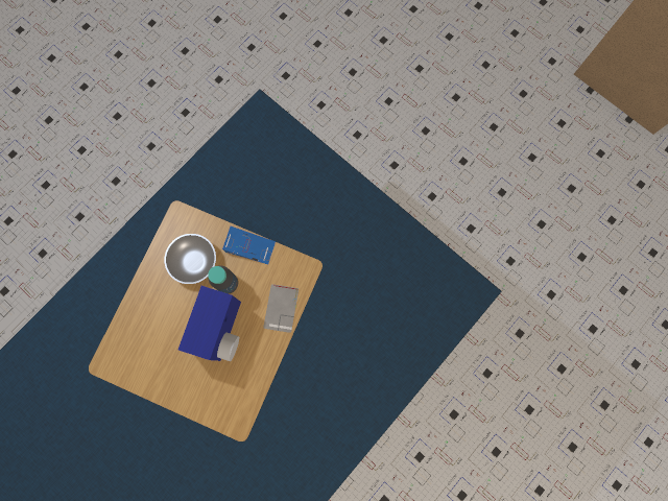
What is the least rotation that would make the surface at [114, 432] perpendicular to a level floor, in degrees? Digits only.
90
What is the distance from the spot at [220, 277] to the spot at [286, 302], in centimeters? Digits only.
15.1
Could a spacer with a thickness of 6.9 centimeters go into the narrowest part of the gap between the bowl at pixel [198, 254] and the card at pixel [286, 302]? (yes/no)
Yes
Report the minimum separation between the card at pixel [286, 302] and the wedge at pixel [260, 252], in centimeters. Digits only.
4.0
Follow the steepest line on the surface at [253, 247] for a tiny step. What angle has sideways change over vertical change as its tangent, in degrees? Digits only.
72
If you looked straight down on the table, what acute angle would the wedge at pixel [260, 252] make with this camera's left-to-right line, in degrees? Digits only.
16
